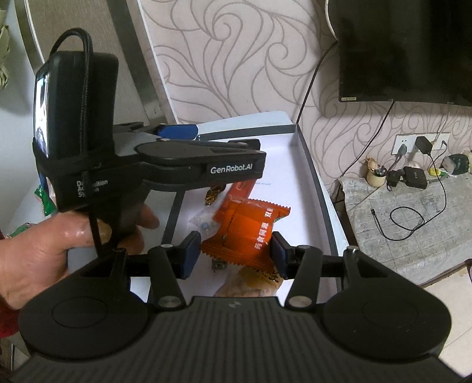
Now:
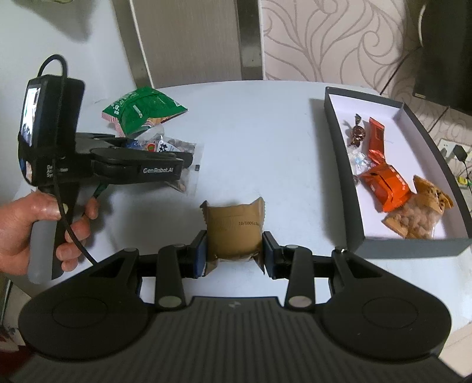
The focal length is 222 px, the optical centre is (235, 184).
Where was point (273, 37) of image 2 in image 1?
[174, 82]
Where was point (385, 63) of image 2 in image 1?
[302, 72]
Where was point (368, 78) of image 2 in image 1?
[286, 95]
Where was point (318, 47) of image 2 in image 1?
[221, 79]
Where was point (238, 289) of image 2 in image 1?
hidden
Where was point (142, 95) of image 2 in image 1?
hidden
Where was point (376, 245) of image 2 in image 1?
hidden
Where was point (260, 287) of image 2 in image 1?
hidden
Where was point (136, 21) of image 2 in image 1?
hidden
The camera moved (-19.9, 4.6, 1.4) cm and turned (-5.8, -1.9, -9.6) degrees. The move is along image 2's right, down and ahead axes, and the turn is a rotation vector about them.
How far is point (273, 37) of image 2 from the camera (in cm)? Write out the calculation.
In image 1: (174, 82)
Lens distortion: too large to triangulate
Depth ≈ 50.1 cm
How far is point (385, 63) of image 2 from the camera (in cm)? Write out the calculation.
In image 1: (302, 72)
Lens distortion: too large to triangulate
Depth ≈ 47.1 cm
